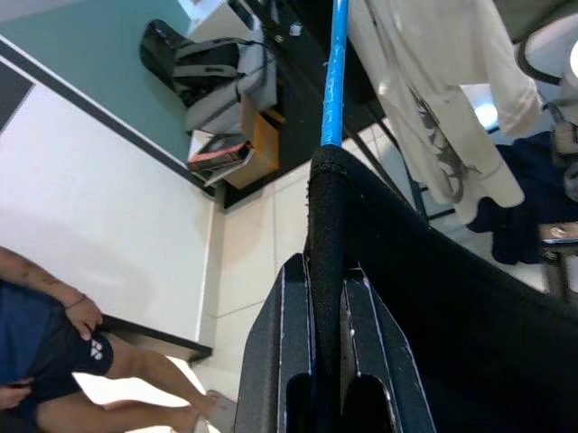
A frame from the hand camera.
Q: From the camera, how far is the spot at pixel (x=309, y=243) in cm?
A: about 9.3 cm
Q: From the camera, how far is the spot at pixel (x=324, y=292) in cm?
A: about 8.3 cm
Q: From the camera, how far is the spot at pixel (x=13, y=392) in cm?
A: about 87.5 cm
